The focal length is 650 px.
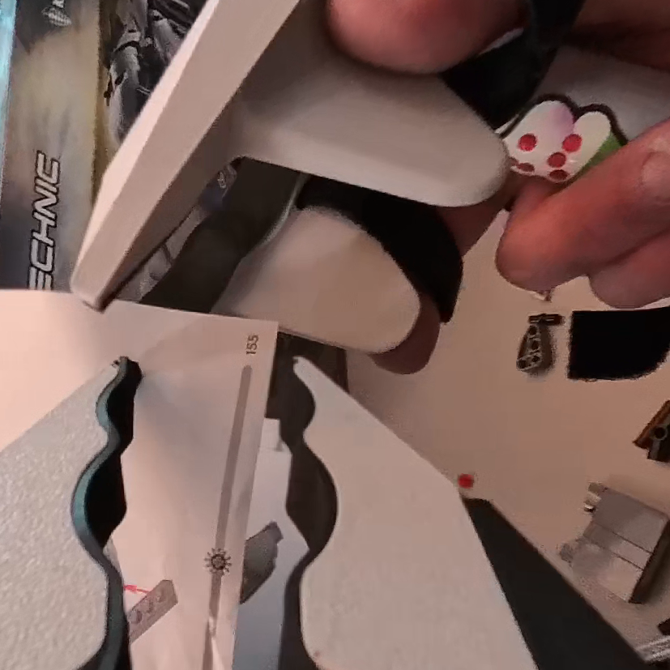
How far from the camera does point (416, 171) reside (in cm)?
12.3

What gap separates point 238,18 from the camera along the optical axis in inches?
4.60

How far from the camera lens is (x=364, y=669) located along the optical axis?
0.218 feet

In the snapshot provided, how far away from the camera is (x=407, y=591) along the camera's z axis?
0.078m

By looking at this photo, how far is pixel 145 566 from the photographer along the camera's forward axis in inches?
5.05

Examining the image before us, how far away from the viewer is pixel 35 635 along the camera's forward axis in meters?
0.063

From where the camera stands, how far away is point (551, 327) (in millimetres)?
377

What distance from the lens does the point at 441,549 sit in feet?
0.282

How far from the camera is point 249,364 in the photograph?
13.9 cm
